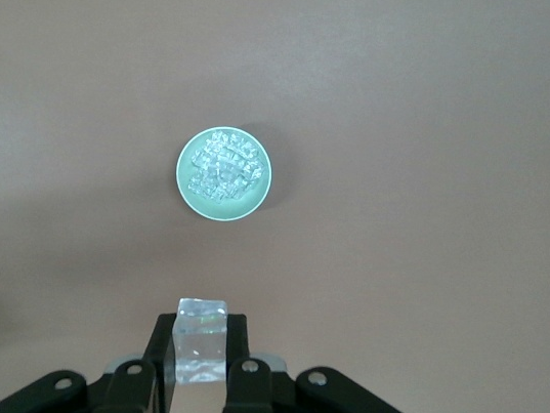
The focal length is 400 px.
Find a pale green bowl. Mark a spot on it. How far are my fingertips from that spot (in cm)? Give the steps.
Where the fingertips would meet: at (201, 335), depth: about 16.4 cm
Pale green bowl: at (225, 174), depth: about 59.3 cm
Forward = object depth - fingertip depth = 59.3 - 16.4 = 42.9 cm
Right of the fingertips: about 0.8 cm
Down from the fingertips: about -8.4 cm
Distance = sqrt(forward^2 + right^2 + down^2) = sqrt(42.9^2 + 0.8^2 + (-8.4)^2) = 43.7 cm
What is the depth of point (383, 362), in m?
0.665
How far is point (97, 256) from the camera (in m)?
0.657
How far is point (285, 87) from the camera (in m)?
0.585
